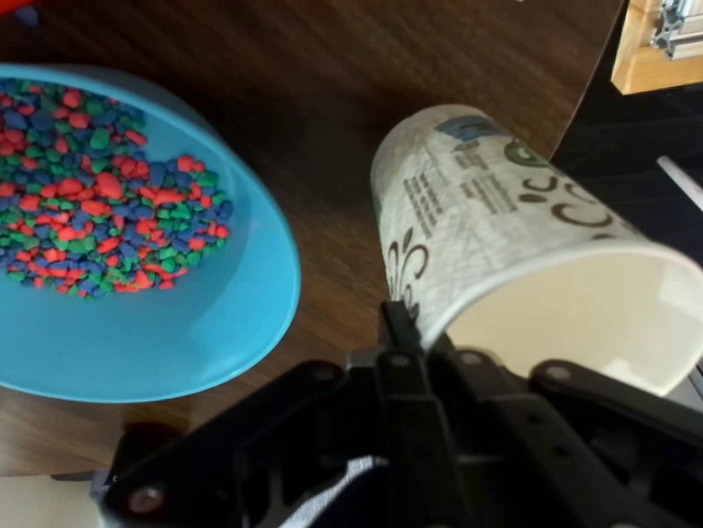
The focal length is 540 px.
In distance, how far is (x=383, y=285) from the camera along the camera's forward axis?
31.5 centimetres

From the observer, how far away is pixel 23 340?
0.255m

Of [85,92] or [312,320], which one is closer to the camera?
[85,92]

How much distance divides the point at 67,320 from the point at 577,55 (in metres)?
0.269

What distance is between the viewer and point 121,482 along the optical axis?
8.6cm

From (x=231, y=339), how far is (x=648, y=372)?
0.560 ft

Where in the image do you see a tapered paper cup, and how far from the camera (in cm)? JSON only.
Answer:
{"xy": [498, 193], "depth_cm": 15.6}

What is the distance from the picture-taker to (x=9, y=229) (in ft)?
0.780

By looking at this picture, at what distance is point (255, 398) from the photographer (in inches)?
4.34

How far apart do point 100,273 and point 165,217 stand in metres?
0.050

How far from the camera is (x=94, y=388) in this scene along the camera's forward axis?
26.3cm

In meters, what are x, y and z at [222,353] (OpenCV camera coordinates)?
(-0.063, 0.044, 0.258)

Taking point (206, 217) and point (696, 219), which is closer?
point (206, 217)

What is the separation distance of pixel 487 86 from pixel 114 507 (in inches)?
8.39

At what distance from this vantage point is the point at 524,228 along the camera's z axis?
14.0 cm

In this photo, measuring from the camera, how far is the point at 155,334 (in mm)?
275

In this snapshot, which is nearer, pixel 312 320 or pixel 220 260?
pixel 220 260

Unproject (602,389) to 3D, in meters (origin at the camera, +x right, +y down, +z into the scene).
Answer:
(0.053, 0.027, 0.118)
